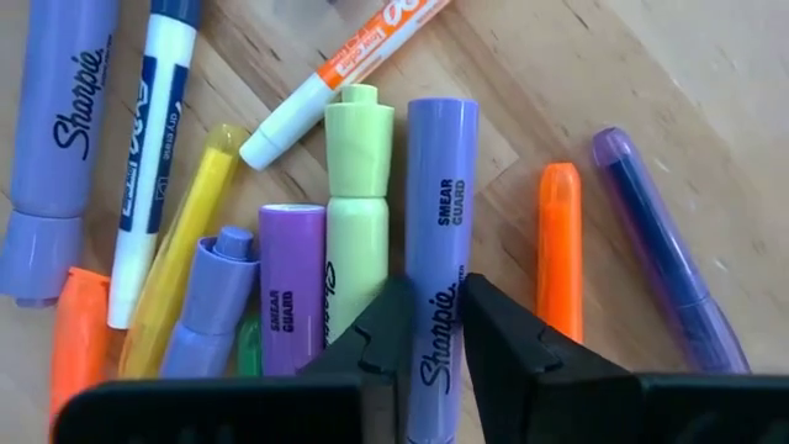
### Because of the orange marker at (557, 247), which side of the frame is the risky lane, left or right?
right

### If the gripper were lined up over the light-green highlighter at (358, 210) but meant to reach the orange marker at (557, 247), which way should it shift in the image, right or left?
right

